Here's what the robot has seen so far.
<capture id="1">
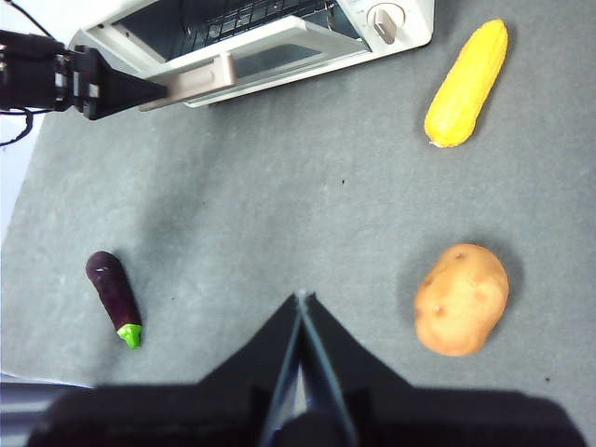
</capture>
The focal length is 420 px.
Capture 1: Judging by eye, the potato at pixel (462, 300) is 32.3 cm from the camera.
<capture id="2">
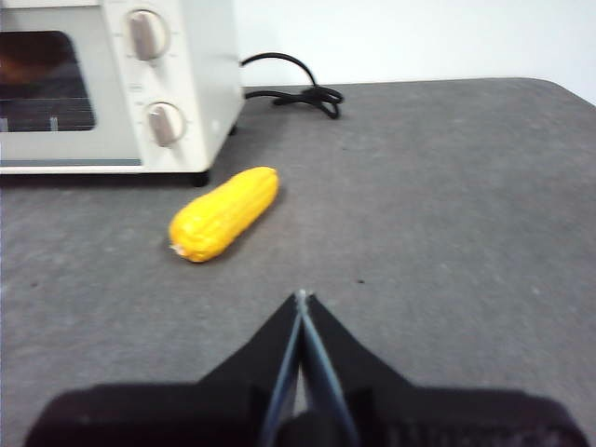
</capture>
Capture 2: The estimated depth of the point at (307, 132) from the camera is 56.5 cm.
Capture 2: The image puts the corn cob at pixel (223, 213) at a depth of 33.4 cm.
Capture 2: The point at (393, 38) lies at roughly 71.3 cm from the camera.
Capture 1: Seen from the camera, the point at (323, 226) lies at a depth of 47.4 cm.
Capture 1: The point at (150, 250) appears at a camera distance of 61.3 cm.
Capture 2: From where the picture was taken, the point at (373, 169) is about 46.7 cm away.
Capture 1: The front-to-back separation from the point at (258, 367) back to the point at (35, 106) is 31.2 cm.
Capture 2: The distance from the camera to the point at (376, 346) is 26.5 cm.
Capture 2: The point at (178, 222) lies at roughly 32.2 cm from the camera.
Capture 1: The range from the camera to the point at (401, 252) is 41.6 cm.
